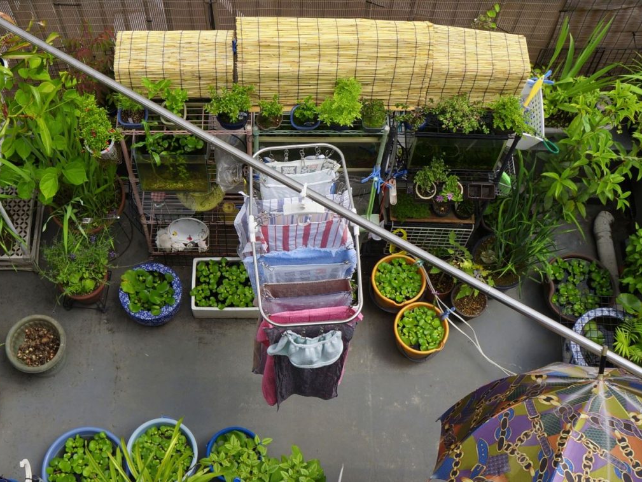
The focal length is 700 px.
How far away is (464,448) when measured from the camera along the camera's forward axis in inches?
128

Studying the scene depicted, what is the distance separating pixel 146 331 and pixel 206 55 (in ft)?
6.72

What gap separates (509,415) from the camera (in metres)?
3.16

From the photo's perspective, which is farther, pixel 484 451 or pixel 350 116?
pixel 350 116

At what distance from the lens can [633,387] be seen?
3.16 metres

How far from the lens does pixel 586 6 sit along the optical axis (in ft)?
16.7

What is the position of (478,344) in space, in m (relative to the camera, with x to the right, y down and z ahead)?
(1.13, 0.75, 5.18)

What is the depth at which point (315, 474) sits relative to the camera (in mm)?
3859

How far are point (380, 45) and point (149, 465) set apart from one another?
2889 millimetres

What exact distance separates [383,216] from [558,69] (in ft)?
6.05

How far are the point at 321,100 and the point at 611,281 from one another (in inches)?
101

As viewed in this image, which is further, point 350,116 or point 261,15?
point 261,15

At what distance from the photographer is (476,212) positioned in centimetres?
527

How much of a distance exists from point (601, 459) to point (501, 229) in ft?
7.81

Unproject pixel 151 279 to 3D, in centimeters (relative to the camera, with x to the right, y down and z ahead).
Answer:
(-121, 28, 490)

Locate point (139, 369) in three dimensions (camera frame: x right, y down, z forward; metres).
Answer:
(-1.29, 0.91, 4.85)

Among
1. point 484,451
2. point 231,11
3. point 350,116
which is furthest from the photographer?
point 231,11

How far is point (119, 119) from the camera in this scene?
13.6ft

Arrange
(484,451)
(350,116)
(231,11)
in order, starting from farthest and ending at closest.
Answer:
(231,11), (350,116), (484,451)

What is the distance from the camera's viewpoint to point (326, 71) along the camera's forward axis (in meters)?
4.21

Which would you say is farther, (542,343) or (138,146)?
(542,343)

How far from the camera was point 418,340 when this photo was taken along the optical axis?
194 inches

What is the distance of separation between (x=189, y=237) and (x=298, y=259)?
1338 mm
